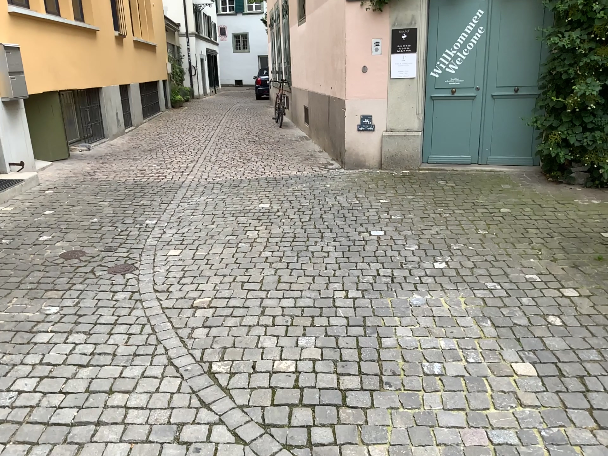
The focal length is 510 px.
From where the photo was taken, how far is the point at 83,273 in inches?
144

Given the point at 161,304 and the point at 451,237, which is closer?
the point at 161,304

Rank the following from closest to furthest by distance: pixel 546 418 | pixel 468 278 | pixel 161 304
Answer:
1. pixel 546 418
2. pixel 161 304
3. pixel 468 278

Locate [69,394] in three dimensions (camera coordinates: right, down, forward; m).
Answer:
(-1.06, 0.77, 2.33)

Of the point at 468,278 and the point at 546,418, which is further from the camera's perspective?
the point at 468,278

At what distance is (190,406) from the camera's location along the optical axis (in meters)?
2.27

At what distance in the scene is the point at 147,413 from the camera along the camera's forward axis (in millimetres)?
2221

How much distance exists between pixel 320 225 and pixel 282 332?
1.84 metres

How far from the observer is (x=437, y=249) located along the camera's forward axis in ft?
12.9

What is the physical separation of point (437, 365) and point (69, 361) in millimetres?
1866

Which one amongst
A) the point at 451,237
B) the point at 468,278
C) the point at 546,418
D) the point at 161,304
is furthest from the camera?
the point at 451,237

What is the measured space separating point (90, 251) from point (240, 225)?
129 centimetres

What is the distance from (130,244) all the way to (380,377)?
8.57 feet

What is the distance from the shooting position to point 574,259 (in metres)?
3.65

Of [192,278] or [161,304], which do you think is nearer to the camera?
[161,304]

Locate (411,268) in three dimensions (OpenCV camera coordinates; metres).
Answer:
(0.80, 0.29, 3.62)

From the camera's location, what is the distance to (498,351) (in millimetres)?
2611

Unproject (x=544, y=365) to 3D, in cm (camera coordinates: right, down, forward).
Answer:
(120, 68, 248)

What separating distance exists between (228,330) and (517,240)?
250 cm

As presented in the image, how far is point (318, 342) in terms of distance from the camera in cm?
275

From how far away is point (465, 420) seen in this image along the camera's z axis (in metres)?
2.16

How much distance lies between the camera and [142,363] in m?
2.58

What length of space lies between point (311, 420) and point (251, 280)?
4.79 ft
